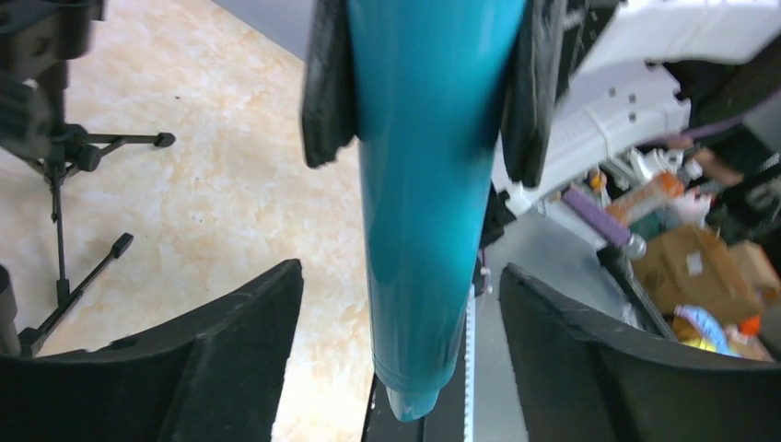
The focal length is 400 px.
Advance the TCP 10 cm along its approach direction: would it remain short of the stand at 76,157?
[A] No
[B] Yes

B

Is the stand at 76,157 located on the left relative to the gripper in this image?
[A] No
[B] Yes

B

